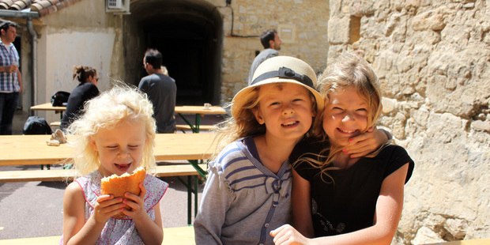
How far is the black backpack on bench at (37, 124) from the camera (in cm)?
492.2
